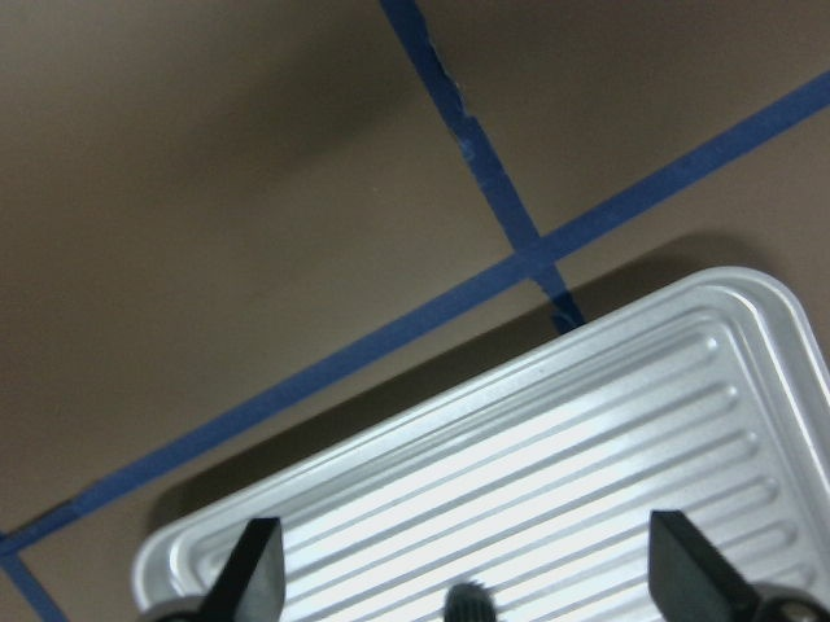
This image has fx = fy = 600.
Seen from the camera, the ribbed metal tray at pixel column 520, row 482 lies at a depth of 9 inches.
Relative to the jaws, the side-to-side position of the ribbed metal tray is 1 inch to the right.
